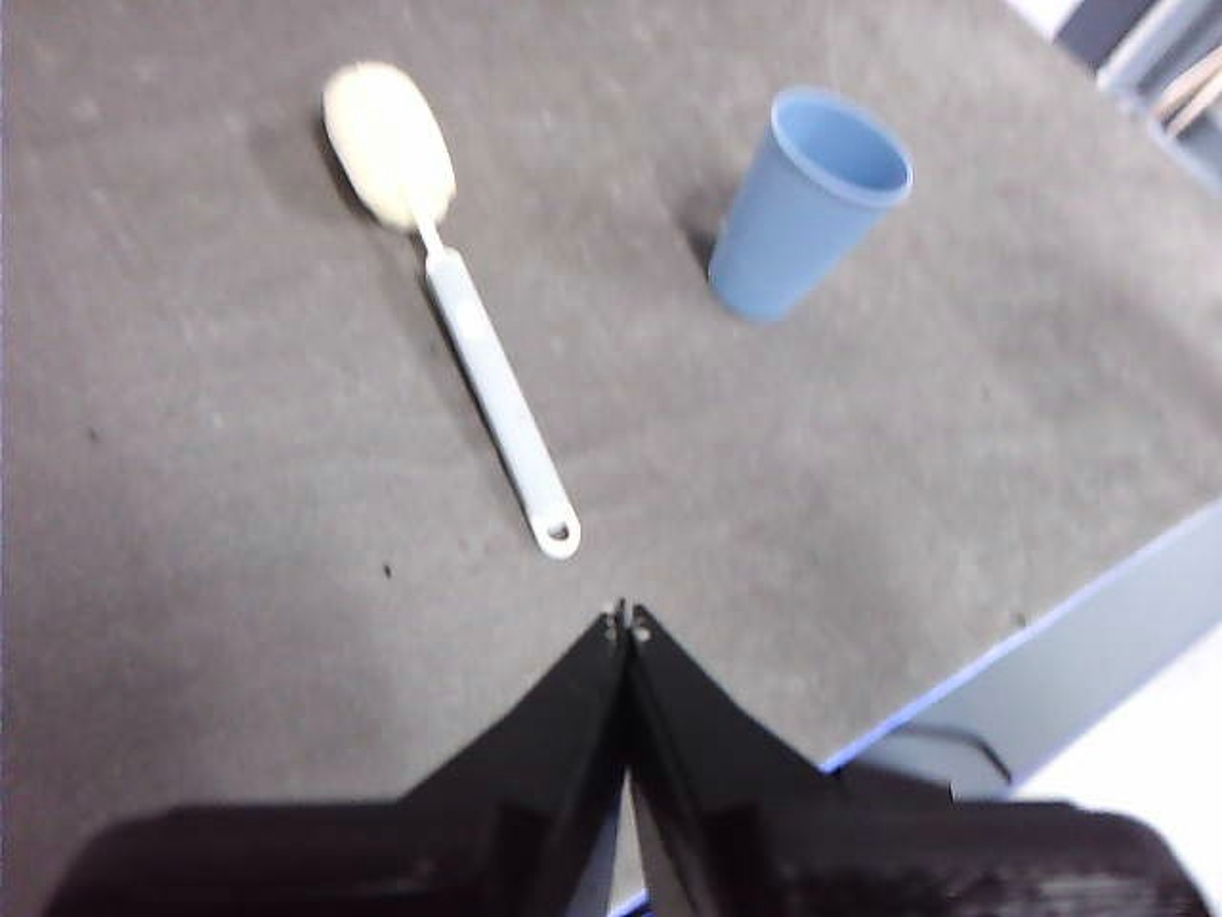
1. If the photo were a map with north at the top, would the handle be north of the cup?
no
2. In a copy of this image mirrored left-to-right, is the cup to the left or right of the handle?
left
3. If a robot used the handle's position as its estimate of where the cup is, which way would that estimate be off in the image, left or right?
left
